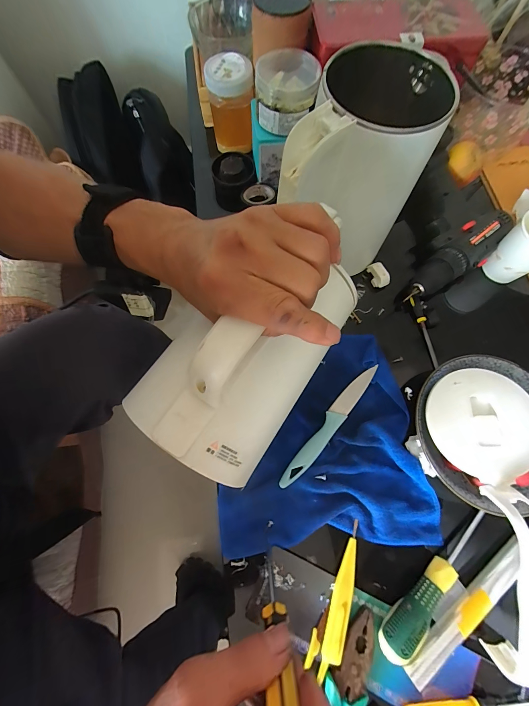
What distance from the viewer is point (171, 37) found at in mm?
583

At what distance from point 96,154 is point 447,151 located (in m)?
0.66

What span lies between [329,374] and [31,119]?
37.34 inches

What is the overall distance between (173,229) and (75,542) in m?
0.59

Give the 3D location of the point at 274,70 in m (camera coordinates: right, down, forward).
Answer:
(0.013, -0.365, 0.372)

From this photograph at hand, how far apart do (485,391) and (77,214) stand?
42.5cm

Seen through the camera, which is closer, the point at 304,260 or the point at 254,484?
the point at 304,260

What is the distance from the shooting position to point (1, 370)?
331 mm

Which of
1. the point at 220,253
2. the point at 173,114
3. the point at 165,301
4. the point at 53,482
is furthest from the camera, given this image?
the point at 173,114

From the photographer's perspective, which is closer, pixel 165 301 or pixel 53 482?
pixel 165 301

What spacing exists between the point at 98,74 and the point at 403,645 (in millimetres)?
960

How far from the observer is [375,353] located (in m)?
0.39

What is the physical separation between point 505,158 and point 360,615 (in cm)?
71.5

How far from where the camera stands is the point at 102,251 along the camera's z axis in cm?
22.5

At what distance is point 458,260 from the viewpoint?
15.37 inches

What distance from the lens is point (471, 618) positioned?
11.45 inches

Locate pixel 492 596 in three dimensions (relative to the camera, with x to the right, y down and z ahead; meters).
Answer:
(0.235, 0.251, 0.297)

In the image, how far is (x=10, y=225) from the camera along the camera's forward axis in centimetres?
22.9

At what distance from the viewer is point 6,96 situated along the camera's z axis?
66.8 centimetres

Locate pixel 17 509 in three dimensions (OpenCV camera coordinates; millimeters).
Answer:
(-328, 209, 383)

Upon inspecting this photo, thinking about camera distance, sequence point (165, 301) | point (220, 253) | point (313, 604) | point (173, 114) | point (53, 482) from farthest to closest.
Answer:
point (173, 114)
point (53, 482)
point (313, 604)
point (165, 301)
point (220, 253)

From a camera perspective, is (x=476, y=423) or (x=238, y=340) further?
(x=476, y=423)

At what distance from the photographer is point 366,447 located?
1.167ft
